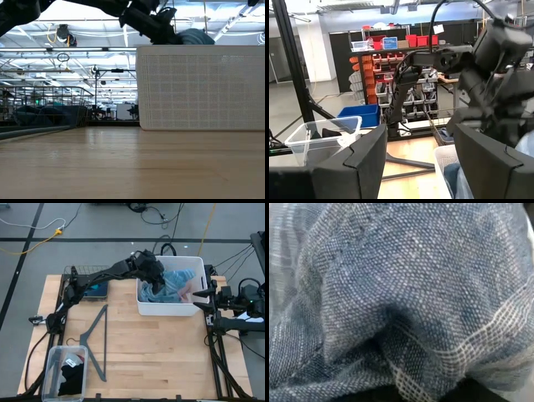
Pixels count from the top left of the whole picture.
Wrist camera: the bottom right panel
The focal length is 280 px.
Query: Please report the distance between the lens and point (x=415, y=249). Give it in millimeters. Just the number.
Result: 68
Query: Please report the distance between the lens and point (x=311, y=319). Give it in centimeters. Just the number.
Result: 8.1
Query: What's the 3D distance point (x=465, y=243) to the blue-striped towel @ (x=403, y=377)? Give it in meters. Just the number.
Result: 0.038
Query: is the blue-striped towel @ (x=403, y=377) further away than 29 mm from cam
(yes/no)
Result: Yes.
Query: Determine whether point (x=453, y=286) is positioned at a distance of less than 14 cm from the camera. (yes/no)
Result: Yes.
